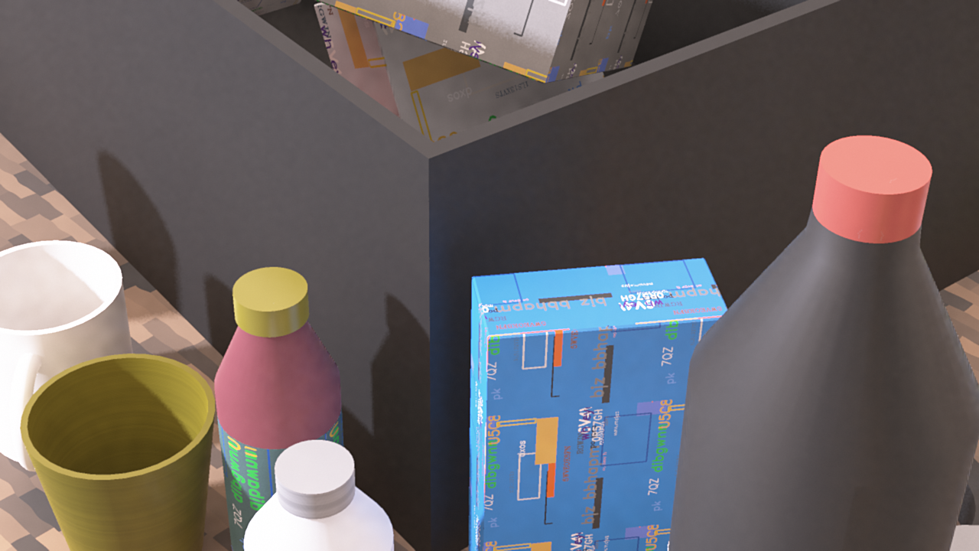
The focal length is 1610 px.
is the spot at pixel 456,124 closer than 40 cm to the camera
a. No
b. Yes
a

Please compute the straight-line distance between the spot at pixel 799,475 and the bottle at 271,389.
a. 26.6 cm
b. 45.1 cm
c. 15.7 cm
d. 9.3 cm
a

From where this photo was taken, how far away is the bottle at 271,389?
a. 35.1 cm
b. 65.2 cm
b

Of the cup at 123,437 and the spot at pixel 121,170, which one is farther from the camera?
a. the cup at 123,437
b. the spot at pixel 121,170
b

Find the distance between the spot at pixel 799,475 and the camera.
a. 75.5 cm
b. 45.3 cm
c. 27.2 cm
b

closer one? the spot at pixel 222,321 / the spot at pixel 661,522
a. the spot at pixel 222,321
b. the spot at pixel 661,522
b

